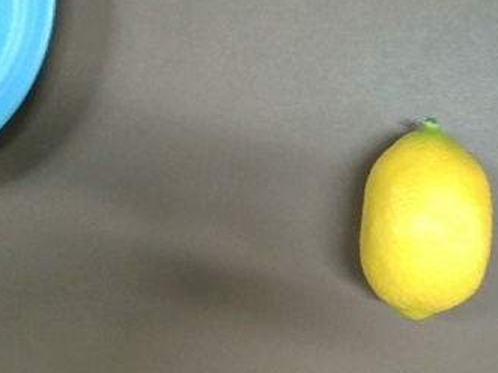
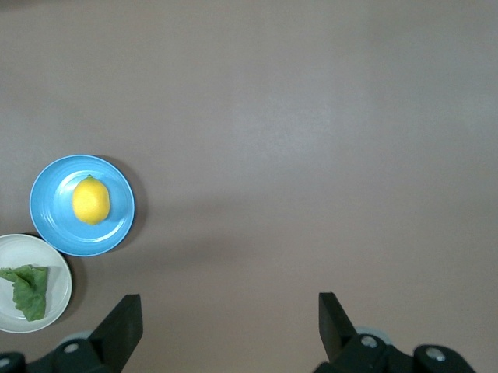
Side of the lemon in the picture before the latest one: right.
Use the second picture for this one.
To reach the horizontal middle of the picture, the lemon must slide right.
